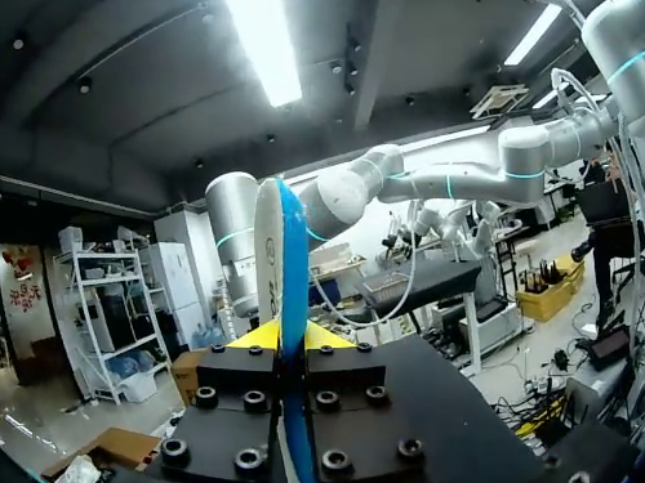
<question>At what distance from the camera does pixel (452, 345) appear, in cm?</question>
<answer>approx. 185.0 cm</answer>
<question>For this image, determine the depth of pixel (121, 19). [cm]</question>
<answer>approx. 111.9 cm</answer>
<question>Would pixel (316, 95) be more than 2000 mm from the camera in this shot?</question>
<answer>yes</answer>
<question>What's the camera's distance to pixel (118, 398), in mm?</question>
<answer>approx. 1954 mm</answer>
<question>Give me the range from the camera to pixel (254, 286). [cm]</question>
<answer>approx. 37.1 cm</answer>
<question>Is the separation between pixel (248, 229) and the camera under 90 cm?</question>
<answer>yes</answer>
